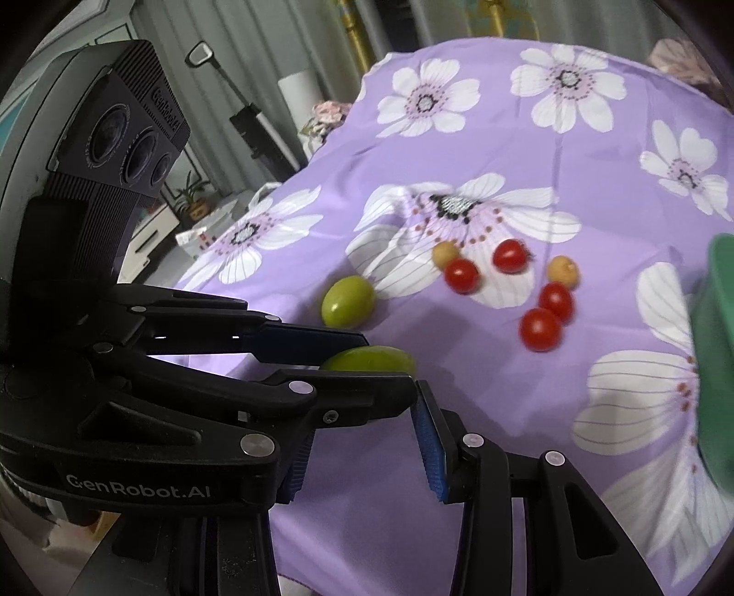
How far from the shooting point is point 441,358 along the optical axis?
0.18m

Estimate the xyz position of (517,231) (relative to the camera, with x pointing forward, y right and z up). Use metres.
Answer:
(0.215, 0.133, 0.073)

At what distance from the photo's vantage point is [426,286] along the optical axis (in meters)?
0.23

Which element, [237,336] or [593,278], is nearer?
[237,336]

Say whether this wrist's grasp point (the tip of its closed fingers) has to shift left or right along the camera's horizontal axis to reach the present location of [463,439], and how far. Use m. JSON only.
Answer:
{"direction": "right", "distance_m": 0.028}

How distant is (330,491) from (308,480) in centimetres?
1.5

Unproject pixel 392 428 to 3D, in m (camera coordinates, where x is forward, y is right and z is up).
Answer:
(0.158, 0.016, -0.068)

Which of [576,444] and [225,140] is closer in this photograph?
[576,444]

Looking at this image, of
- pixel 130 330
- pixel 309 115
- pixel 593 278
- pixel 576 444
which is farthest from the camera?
pixel 309 115

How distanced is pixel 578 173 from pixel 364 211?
0.31 metres

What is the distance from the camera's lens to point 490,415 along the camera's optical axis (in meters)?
0.15

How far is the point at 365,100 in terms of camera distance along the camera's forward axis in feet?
1.86

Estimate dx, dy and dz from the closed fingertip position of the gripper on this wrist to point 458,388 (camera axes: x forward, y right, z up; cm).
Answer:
(3.5, 5.6, -0.9)

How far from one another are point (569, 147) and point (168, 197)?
2.45 m

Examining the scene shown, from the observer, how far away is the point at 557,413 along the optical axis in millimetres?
131

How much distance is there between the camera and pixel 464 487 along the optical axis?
0.06 meters

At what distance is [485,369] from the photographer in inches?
6.55

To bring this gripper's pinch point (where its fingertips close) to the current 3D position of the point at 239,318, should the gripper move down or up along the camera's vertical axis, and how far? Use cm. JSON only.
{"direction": "up", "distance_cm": 3.5}

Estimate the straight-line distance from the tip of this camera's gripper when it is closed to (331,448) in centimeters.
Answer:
5.7

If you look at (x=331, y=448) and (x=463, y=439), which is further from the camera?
(x=331, y=448)

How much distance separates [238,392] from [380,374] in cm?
4.8

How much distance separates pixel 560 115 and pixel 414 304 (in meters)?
0.50

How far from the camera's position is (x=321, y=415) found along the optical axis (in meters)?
0.08

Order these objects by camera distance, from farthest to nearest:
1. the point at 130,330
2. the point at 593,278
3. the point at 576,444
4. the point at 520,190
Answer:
1. the point at 520,190
2. the point at 593,278
3. the point at 576,444
4. the point at 130,330

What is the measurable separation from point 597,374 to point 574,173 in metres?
0.31

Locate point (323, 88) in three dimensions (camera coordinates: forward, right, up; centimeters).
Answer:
(94.9, -18.7, 100.2)

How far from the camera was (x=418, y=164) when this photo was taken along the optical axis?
390mm
